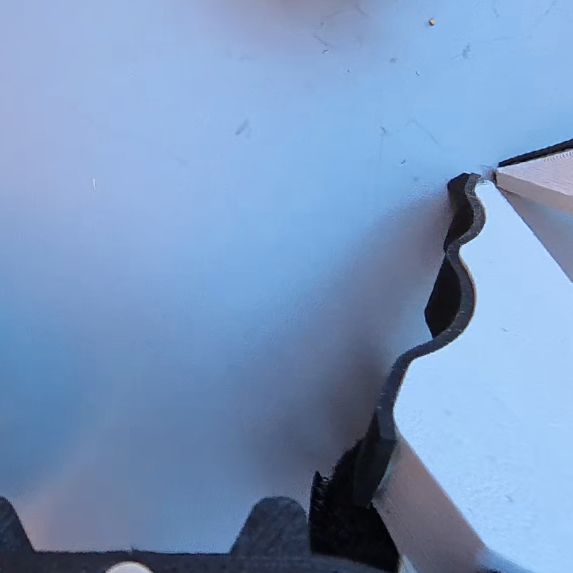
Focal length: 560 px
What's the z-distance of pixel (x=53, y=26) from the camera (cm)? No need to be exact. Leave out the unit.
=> 13
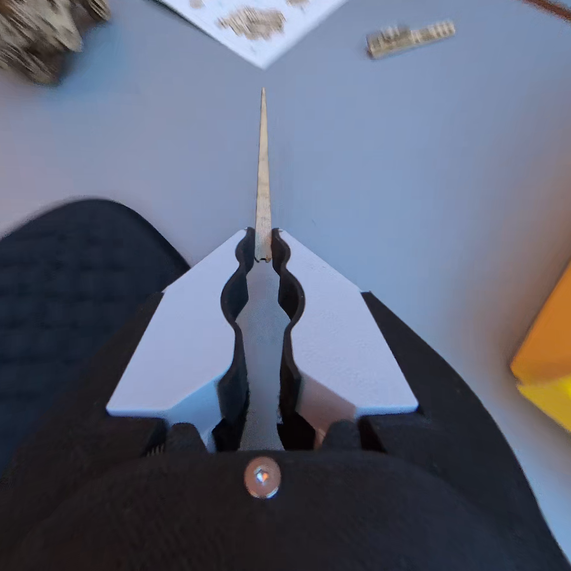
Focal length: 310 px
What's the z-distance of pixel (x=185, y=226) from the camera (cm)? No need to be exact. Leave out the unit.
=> 19
